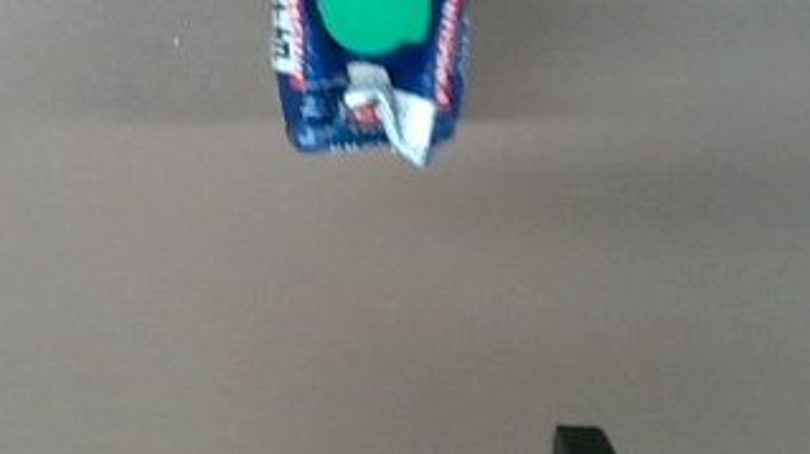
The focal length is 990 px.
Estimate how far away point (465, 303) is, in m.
0.53
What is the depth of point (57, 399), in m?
0.55
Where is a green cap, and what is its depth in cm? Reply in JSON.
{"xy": [374, 1], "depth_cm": 31.5}
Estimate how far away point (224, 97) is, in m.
0.52
